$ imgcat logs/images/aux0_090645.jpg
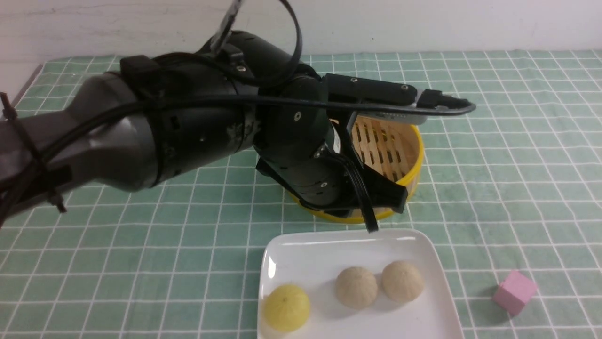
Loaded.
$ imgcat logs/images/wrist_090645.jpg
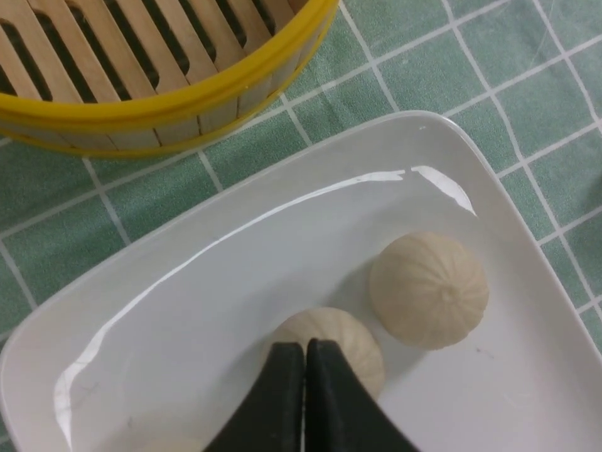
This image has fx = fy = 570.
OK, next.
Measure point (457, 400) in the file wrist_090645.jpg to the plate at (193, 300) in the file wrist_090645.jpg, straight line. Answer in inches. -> ~5.2 inches
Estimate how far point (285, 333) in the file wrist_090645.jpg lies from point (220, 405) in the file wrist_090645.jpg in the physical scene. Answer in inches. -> ~1.7 inches
